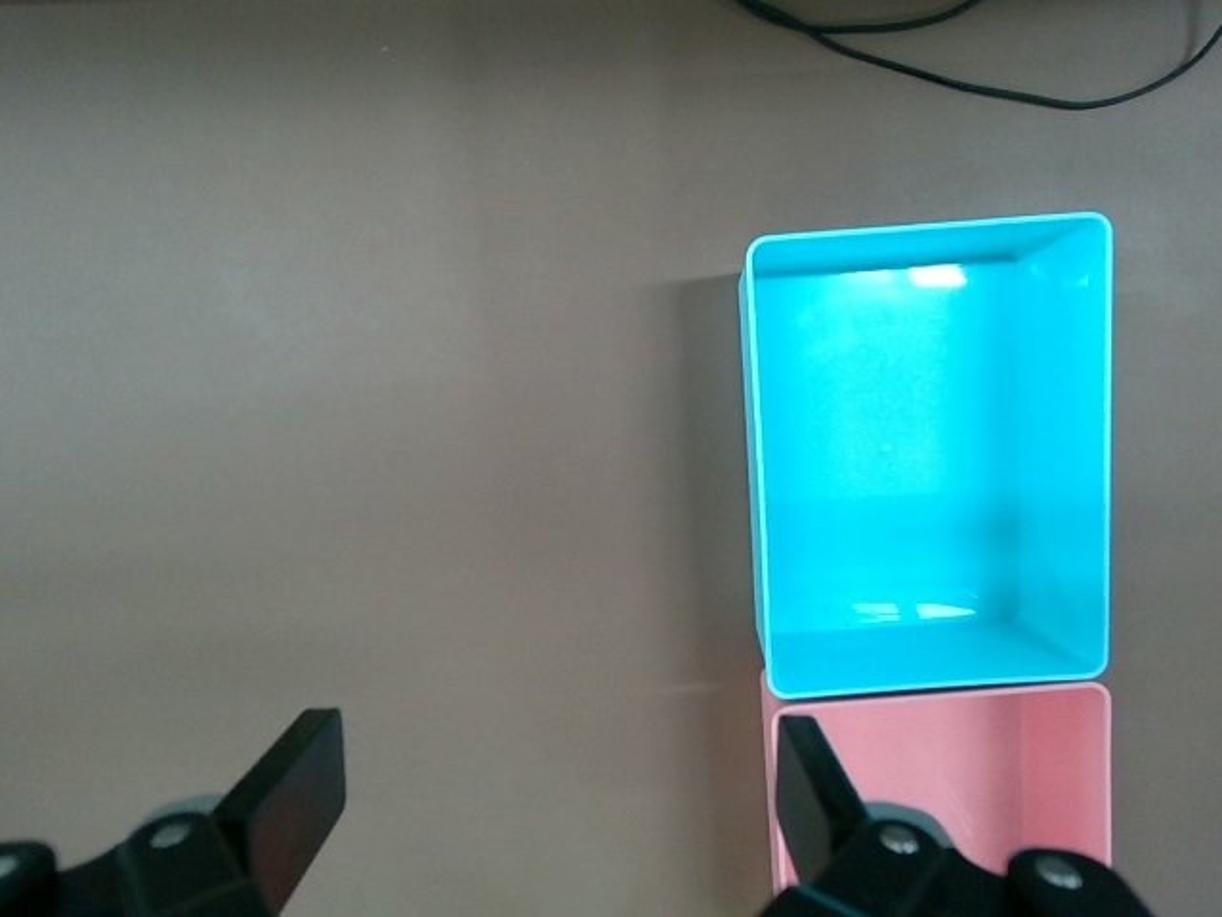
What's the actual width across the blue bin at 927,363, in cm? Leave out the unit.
24.5
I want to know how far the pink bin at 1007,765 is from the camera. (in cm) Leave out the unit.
61.3
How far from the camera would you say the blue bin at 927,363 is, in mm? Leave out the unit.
586
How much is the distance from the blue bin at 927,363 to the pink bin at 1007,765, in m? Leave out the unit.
0.342
